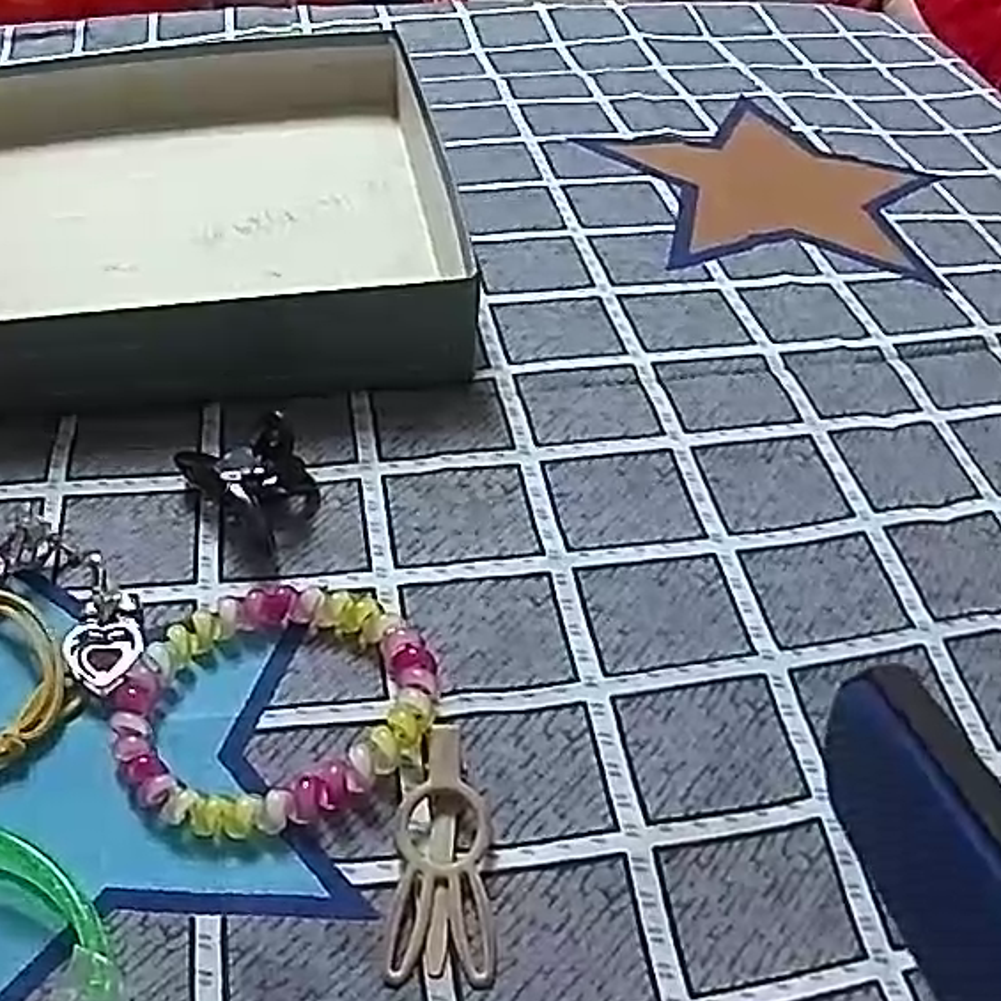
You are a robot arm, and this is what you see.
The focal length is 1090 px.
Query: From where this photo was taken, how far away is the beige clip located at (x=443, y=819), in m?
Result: Maybe 0.205 m.
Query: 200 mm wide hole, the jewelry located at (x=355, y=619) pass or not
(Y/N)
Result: Y
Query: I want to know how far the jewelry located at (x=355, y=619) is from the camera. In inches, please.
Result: Approximately 9.7 in.
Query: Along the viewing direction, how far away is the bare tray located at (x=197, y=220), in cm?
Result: 39.8 cm, roughly.
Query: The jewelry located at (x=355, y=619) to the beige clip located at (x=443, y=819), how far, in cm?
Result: Straight line: 5.5 cm.
